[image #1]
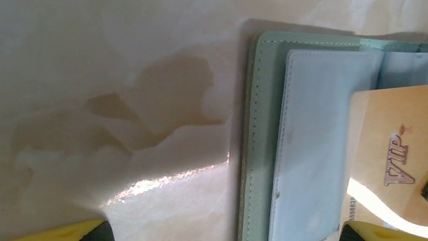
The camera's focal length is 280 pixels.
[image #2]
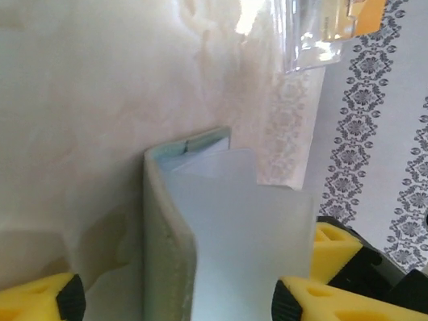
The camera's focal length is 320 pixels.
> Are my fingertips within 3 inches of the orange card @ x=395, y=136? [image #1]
No.
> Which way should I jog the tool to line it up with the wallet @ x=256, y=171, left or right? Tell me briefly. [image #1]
That's right.
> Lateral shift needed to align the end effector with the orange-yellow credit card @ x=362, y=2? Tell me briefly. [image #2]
That's 6.4 inches to the right.
